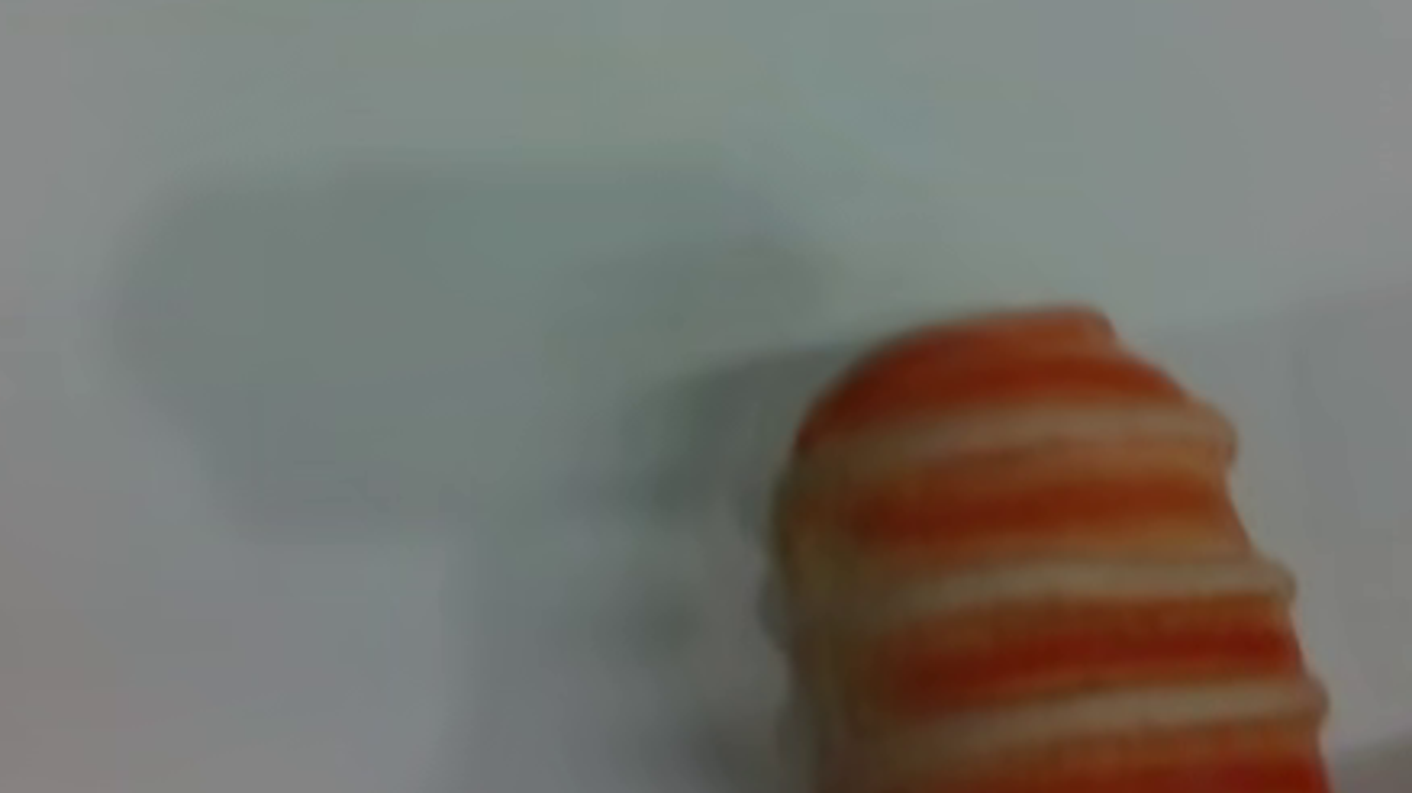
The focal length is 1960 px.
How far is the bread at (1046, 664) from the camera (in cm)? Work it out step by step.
True size ≈ 5.9 cm
Edges: (804, 704), (1291, 625)
Apparent size = √((1291 − 804)² + (704 − 625)²) = 493 px
Distance from the camera = focal length × true size ÷ apparent size = 1960 × 5.9 ÷ 493 = 23.5 cm
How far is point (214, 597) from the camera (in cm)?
27.1
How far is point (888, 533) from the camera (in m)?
0.242
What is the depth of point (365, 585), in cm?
27.1
